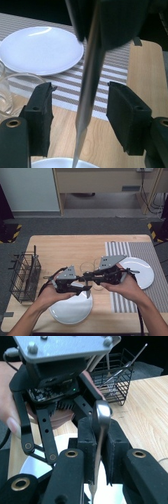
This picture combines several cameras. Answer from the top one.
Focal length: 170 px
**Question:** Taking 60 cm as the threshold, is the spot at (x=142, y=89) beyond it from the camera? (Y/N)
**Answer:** N.

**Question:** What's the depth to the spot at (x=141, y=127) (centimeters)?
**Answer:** 7.9

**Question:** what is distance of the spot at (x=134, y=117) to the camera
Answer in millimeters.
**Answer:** 76

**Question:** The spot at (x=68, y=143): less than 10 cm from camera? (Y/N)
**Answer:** N.

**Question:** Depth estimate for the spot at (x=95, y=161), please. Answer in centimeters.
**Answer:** 23.7

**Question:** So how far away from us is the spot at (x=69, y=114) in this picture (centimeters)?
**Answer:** 28.8

